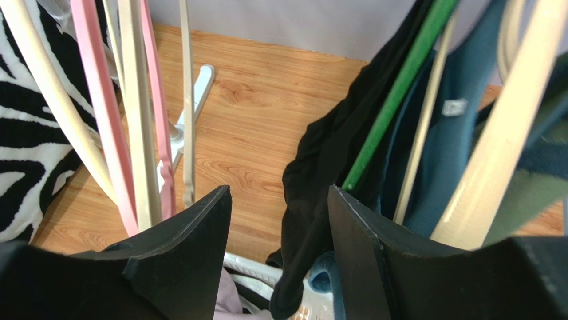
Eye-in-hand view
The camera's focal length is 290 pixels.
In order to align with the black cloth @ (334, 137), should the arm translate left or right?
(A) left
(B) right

B

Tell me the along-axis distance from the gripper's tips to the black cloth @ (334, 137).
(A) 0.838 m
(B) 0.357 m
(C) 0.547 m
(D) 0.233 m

D

